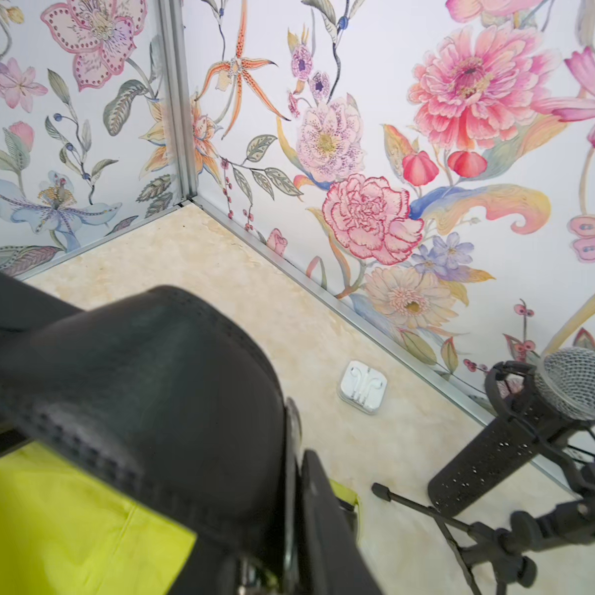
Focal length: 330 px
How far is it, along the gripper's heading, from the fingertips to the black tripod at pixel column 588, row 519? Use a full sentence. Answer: The fingertips would draw level with the black tripod at pixel column 588, row 519 after a forward move of 6.9 cm.
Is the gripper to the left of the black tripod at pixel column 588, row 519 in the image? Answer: yep
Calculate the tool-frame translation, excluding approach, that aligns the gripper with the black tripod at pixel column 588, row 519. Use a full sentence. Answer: The sideways and vertical offset from the gripper's axis to the black tripod at pixel column 588, row 519 is 20.4 cm right and 13.5 cm down.
